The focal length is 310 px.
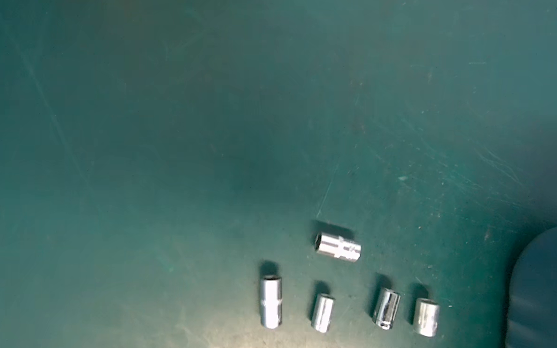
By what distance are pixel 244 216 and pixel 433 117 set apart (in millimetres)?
130

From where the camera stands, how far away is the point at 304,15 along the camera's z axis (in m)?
0.19

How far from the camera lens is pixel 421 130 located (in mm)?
196

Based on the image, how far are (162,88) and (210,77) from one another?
0.03 meters

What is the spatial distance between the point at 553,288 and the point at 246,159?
18.6cm

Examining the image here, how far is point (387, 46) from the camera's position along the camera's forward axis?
194 millimetres

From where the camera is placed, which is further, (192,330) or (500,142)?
(500,142)

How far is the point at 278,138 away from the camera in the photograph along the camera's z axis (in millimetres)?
184

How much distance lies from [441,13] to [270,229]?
16.4 centimetres

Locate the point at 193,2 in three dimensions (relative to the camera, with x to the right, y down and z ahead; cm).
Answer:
(-4.6, -8.7, 17.9)

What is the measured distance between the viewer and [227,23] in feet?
0.60

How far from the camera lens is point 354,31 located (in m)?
0.19

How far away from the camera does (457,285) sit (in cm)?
19.8

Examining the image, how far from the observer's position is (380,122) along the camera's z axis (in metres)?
0.19

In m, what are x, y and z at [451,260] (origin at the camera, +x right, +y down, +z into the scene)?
(0.112, 0.053, 0.197)

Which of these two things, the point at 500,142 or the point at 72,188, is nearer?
the point at 72,188

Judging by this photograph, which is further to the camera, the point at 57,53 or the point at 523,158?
the point at 523,158

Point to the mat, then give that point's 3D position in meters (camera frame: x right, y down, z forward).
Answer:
[83,149], at (-0.103, -0.012, 0.170)
